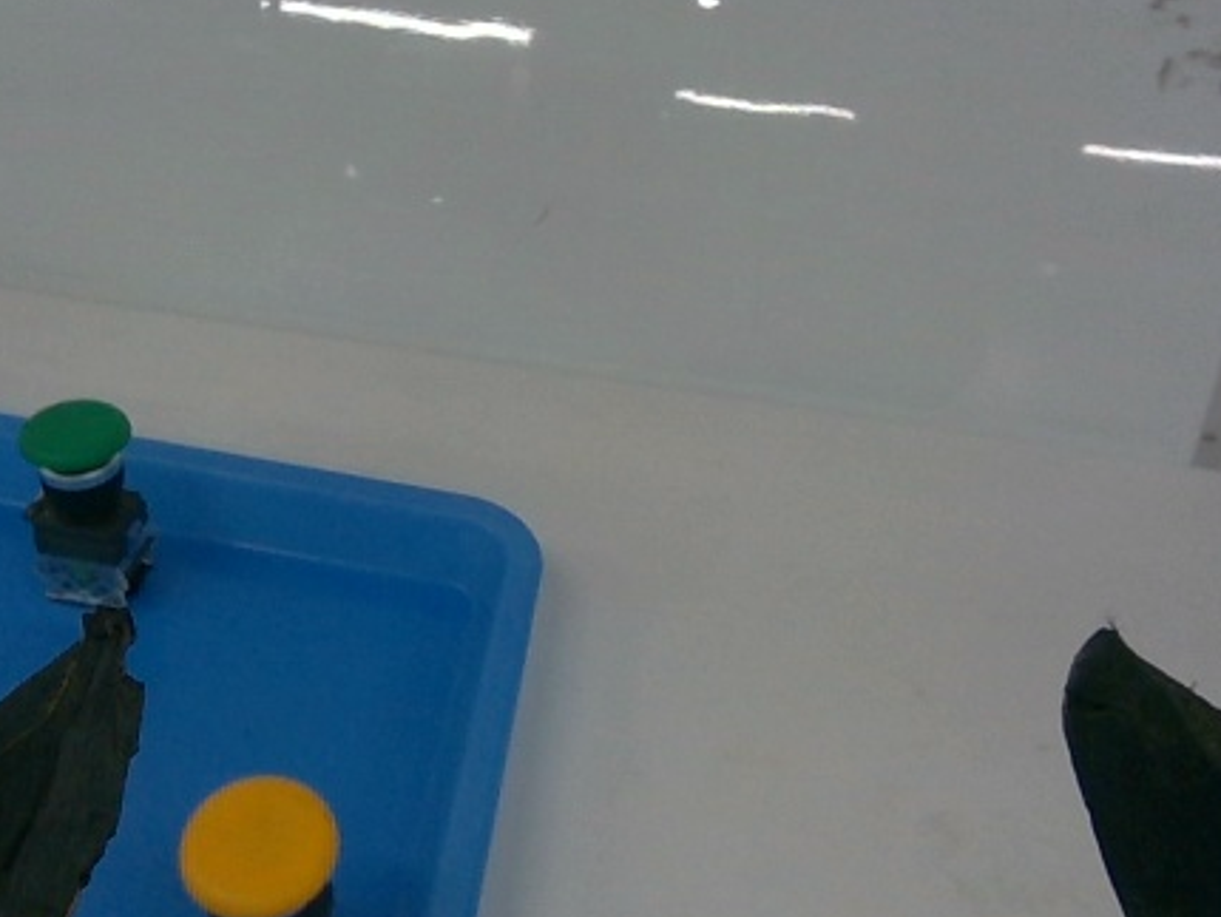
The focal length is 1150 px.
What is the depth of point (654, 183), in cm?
58.6
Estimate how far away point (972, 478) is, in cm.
56.9
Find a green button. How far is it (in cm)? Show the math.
Location: (72, 435)
Endpoints: (21, 437), (129, 437)
Apparent span = 129 - 21 = 108 px
Physical span ≈ 3.7 cm
Depth = focal length × physical span / apparent span = 1150 × 3.7 / 108 = 39.4 cm
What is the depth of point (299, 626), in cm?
43.5
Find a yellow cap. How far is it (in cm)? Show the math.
Location: (262, 844)
Endpoints: (180, 850), (336, 850)
Apparent span = 336 - 180 = 156 px
Physical span ≈ 3.7 cm
Depth = focal length × physical span / apparent span = 1150 × 3.7 / 156 = 27.3 cm
